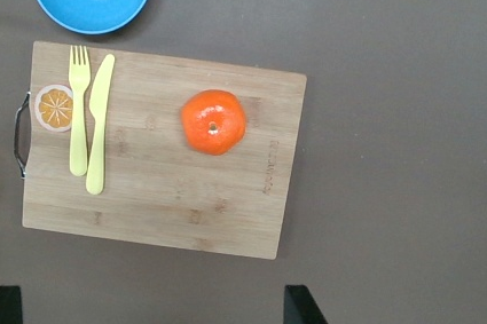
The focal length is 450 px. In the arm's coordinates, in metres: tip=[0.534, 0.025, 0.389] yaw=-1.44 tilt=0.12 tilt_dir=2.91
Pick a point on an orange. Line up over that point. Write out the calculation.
Orange: at (213, 116)
Where the gripper would land: (185, 123)
Offset right in the image ≈ 0.031 m
Offset up in the image ≈ 0.010 m
Image right, in the arm's axes = (cos(yaw), sin(yaw)) = (cos(-1.44), sin(-1.44)) = (0.130, -0.991)
Image up, in the arm's axes = (-sin(yaw), cos(yaw)) = (0.991, 0.130)
Move = offset right · image right + offset up · image up = 0.031 · (0.130, -0.991) + 0.010 · (0.991, 0.130) = (0.014, -0.029) m
New position = tip + move = (0.534, 0.025) + (0.014, -0.029) = (0.548, -0.004) m
Distance to move = √(0.014² + (-0.029)²) = 0.032 m
Lined up before the move (within 0.02 m)? 0.032 ≥ 0.02, so no
